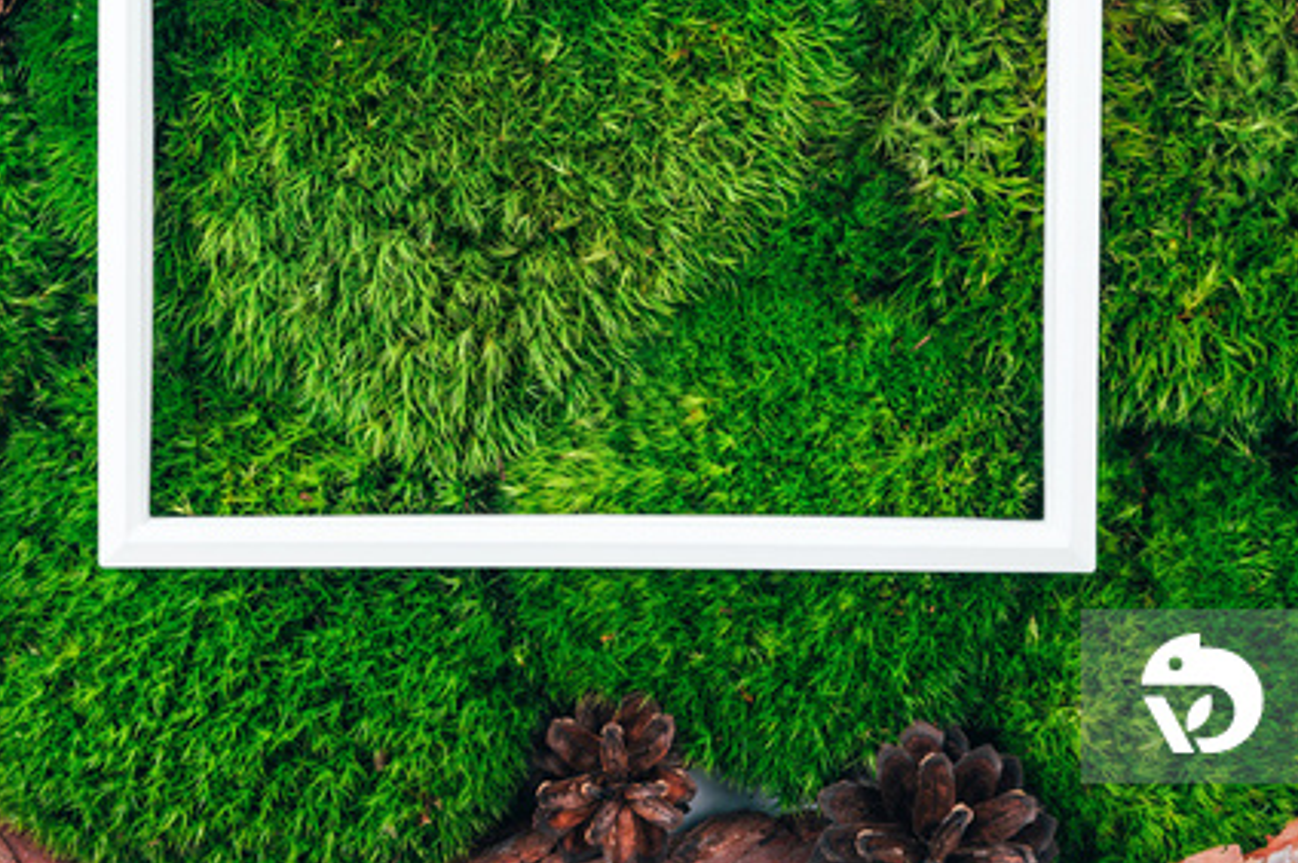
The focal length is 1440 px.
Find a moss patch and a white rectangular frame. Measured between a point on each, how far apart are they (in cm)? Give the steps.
Moss patch: pixel (442, 38), depth ≈ 34.3 cm
White rectangular frame: pixel (595, 530), depth ≈ 33.5 cm
Offset in the image plane ≈ 12.2 cm
Depth offset = 34.3 − 33.5 = 0.8 cm
Distance = √(offset in the image plane² + depth offset²) = √(12.2² + 0.8²) = 12.2 cm
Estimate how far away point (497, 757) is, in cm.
35.6
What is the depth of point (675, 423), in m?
0.350
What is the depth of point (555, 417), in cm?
35.3
